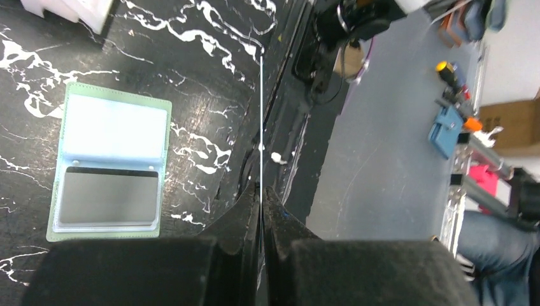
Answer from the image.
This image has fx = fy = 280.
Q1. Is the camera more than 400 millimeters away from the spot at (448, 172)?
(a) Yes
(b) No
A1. a

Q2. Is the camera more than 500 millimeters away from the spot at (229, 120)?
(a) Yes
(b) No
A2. b

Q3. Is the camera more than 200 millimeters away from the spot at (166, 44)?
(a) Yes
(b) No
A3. a

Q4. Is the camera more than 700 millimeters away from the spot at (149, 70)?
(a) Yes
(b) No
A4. b

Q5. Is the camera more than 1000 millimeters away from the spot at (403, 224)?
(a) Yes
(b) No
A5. b

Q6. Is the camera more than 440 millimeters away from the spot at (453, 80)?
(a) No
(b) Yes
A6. b

